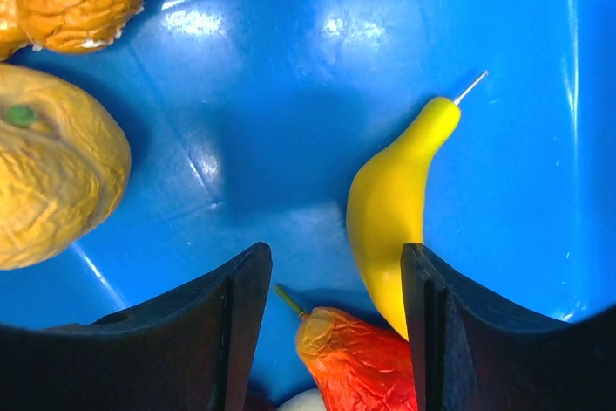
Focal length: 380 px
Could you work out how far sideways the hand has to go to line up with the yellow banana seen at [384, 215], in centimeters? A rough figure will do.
Right: 2cm
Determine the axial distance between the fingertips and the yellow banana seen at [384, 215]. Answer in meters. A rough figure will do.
0.01m
